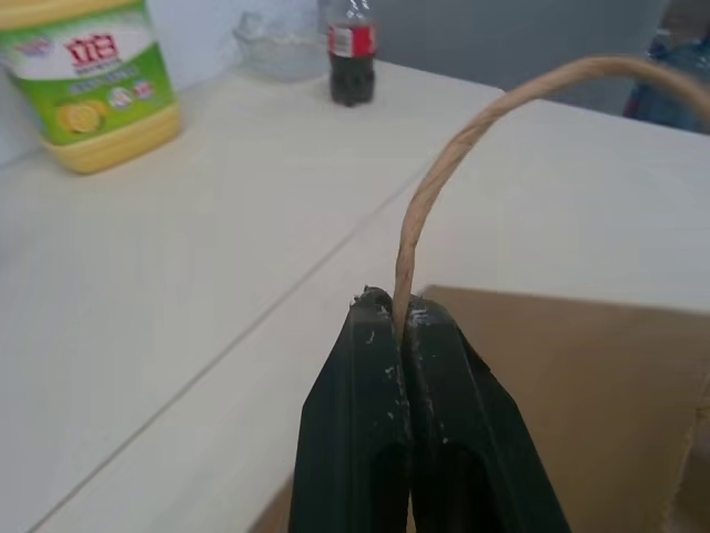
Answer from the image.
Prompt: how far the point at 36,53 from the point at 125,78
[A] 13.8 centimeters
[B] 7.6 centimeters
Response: [B]

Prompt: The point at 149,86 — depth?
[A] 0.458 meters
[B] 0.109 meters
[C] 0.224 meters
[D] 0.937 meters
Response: [A]

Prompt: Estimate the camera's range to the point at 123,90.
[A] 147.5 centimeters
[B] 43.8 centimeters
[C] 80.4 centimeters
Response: [B]

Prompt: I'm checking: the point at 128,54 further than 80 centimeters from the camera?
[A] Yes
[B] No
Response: [B]

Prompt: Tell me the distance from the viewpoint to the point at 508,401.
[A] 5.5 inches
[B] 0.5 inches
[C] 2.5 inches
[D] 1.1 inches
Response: [C]

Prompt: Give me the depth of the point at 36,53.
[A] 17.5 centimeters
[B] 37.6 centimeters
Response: [B]

